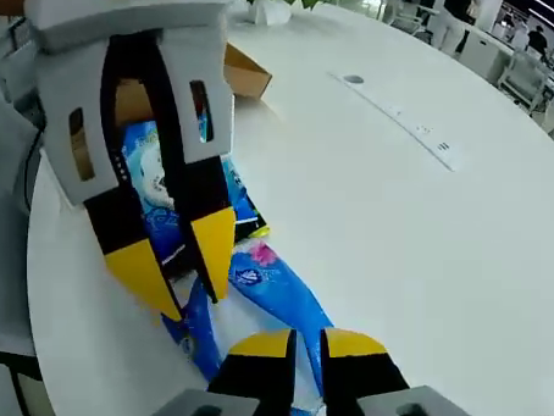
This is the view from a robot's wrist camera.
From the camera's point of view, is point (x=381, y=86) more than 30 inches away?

No

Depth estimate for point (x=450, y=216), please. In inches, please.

Approximately 9.8 inches.

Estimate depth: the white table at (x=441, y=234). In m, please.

Maybe 0.235 metres.

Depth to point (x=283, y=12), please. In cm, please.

The camera is 62.7 centimetres from point (x=283, y=12).

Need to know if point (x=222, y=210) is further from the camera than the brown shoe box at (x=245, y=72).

No

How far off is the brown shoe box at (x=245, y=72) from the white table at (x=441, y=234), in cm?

Straight line: 30.5 centimetres.

